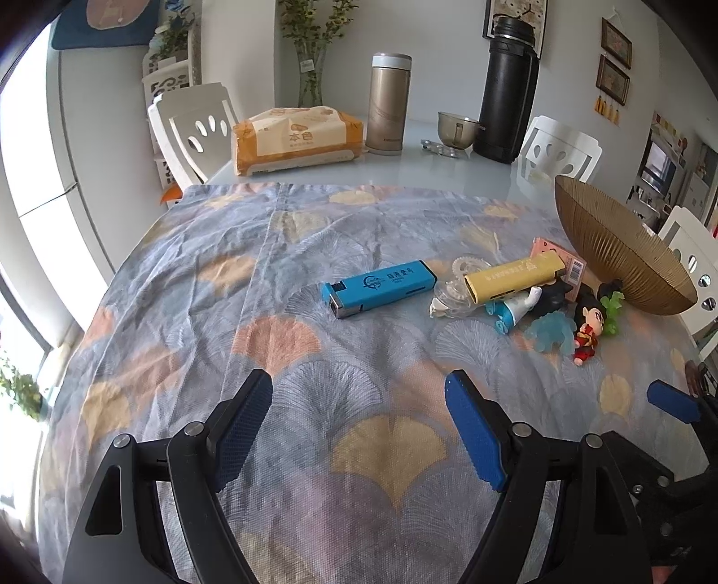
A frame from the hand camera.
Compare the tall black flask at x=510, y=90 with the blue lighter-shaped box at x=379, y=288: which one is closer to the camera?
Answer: The blue lighter-shaped box.
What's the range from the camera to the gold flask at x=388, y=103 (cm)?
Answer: About 38.4 centimeters.
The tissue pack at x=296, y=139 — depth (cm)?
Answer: About 33.9 centimeters.
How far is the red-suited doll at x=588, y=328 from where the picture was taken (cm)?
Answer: About 15.6 centimeters.
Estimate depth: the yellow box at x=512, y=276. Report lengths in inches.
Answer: About 6.5 inches.
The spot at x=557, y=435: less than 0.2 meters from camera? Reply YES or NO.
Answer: YES.
